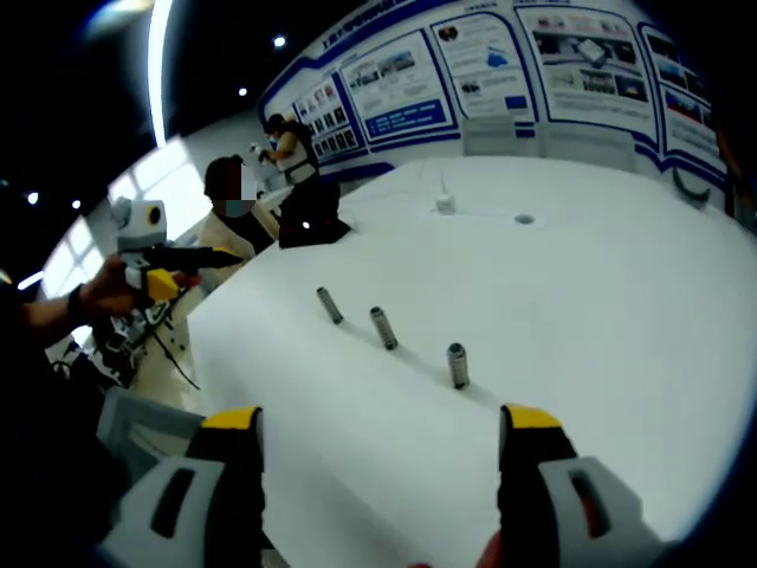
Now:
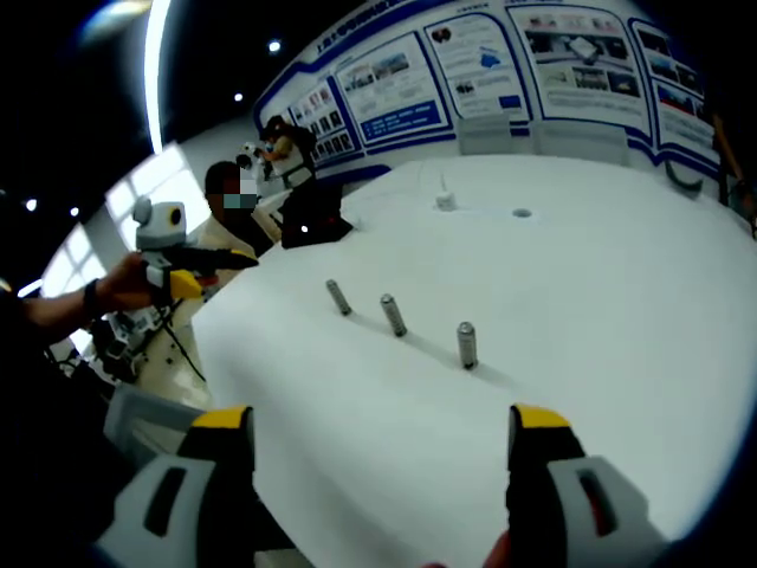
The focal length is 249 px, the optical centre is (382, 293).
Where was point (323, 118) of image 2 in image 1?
[327, 115]
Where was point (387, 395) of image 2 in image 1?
[374, 411]
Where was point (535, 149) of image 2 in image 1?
[540, 152]
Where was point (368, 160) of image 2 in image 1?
[372, 157]
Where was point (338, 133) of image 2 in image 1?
[342, 129]
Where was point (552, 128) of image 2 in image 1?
[558, 130]
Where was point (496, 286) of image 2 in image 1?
[493, 299]
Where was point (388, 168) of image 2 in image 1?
[391, 166]
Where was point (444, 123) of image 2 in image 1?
[448, 122]
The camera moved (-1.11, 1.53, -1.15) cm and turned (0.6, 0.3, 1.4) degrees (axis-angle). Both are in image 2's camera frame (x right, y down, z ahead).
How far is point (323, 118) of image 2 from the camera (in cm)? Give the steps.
In image 1: (327, 115)
Lens distortion: too large to triangulate
Estimated depth ≈ 255.1 cm
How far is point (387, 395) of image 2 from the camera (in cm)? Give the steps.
In image 1: (374, 411)
Lens distortion: too large to triangulate
Estimated depth ≈ 23.2 cm
